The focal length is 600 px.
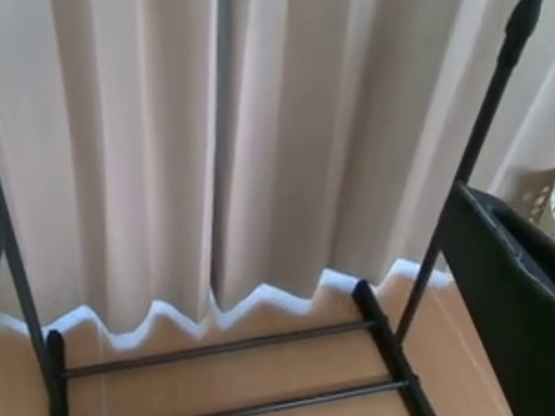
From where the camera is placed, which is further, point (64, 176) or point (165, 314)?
point (165, 314)

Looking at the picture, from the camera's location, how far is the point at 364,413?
4.316ft

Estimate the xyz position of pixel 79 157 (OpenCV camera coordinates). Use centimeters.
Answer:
(-35.8, -9.2, 104.4)

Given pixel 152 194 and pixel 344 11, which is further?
pixel 152 194

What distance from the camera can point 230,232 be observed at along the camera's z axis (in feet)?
4.070

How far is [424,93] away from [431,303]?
61.8cm

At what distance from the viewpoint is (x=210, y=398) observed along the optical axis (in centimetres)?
129.4

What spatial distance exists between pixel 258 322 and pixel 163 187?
46.4 centimetres

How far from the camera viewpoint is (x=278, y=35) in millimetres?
1028

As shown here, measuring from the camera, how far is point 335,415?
130.3 cm

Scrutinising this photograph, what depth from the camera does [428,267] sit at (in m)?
1.208

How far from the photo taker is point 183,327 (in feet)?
4.676

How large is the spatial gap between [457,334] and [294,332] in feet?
1.277

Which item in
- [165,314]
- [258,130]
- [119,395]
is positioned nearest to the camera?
[258,130]

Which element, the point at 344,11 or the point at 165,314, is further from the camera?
the point at 165,314

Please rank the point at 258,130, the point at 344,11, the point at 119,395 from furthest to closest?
the point at 119,395 → the point at 258,130 → the point at 344,11

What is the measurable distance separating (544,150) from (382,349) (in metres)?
0.566

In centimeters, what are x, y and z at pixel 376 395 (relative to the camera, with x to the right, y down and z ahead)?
(21.3, 41.2, 135.3)

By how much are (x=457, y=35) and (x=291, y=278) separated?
64.6 cm

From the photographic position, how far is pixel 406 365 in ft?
4.506

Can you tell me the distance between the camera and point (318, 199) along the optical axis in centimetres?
125.8

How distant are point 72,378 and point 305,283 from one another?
587mm

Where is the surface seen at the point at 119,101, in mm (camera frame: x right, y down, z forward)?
(-265, -180, 981)
